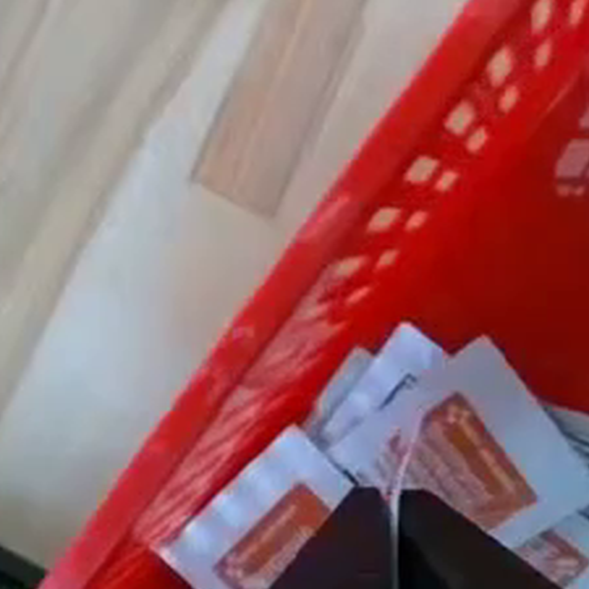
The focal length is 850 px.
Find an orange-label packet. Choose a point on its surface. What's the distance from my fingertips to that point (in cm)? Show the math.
Where the fingertips would meet: at (401, 534), depth ~ 11.0 cm
Orange-label packet: at (493, 459), depth ~ 13.9 cm
Ahead = object depth - fingertip depth = 13.9 - 11.0 = 2.9 cm
Right of the fingertips ~ 1.8 cm
Down from the fingertips ~ -0.7 cm
Total distance = sqrt(ahead**2 + right**2 + down**2) = sqrt(2.9**2 + 1.8**2 + (-0.7)**2) = 3.5 cm
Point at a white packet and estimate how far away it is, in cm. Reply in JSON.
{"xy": [239, 545], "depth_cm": 14.4}
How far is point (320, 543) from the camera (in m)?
0.087
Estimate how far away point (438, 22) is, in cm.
13.1
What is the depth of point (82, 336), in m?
0.153
